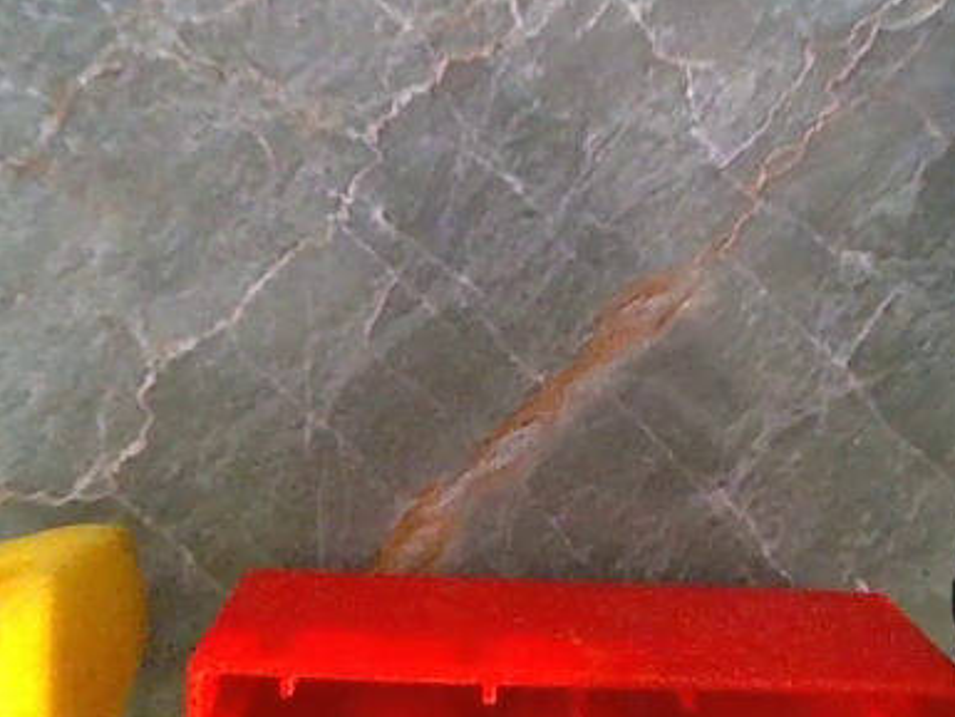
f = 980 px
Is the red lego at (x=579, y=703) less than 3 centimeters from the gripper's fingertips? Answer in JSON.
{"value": true}
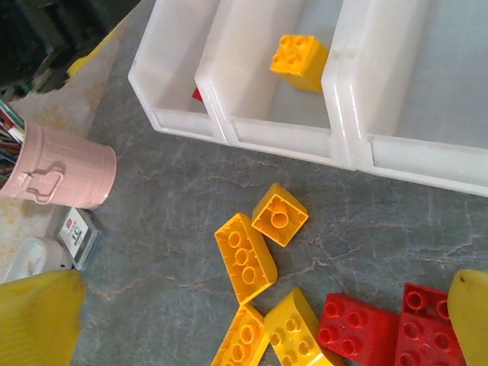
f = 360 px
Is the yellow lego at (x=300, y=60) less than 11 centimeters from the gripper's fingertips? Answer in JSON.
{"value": false}
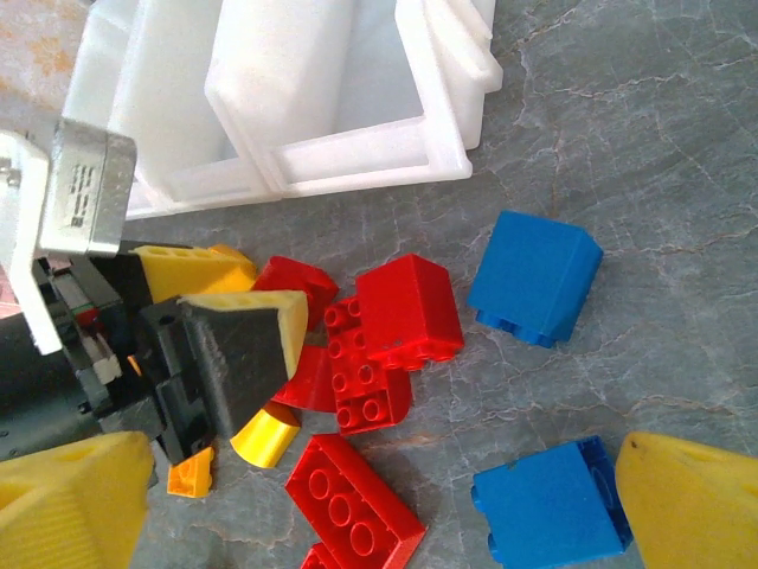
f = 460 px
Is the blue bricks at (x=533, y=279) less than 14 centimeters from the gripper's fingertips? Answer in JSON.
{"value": true}
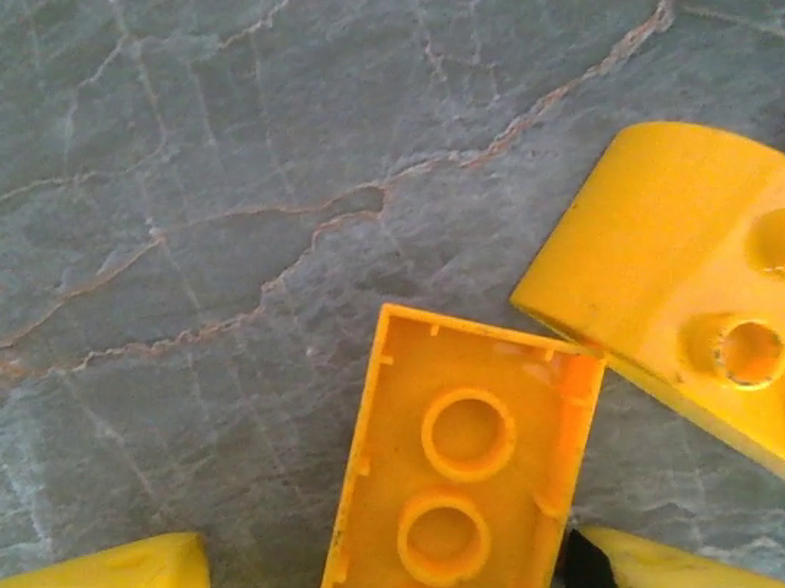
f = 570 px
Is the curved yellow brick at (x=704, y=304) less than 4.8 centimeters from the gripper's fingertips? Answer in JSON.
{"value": false}
